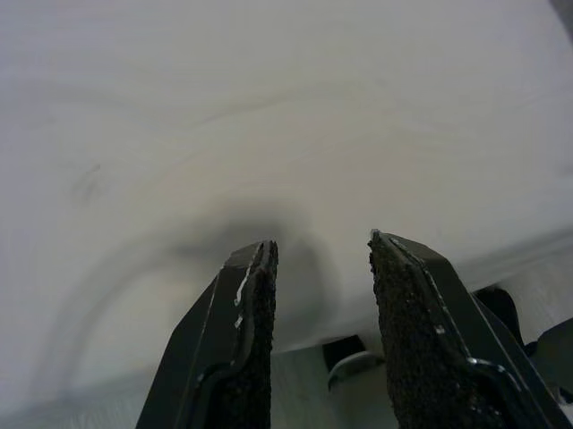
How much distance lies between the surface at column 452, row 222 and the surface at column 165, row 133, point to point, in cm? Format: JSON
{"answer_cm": 16.0}
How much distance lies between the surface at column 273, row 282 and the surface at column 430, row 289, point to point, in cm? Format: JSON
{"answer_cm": 4.1}
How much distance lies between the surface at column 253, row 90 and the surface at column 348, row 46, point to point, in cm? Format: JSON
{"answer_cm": 5.9}
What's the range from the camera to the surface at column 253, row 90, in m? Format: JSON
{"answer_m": 0.202}
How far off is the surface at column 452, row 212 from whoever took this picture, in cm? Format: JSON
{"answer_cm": 18.8}
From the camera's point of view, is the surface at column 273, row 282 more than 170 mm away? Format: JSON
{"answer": false}
